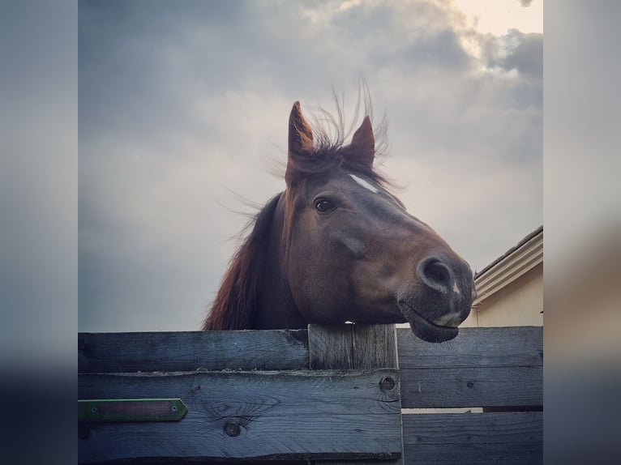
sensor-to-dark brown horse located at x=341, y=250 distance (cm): 227
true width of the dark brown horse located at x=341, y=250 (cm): 60
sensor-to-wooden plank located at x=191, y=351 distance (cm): 206
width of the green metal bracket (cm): 5
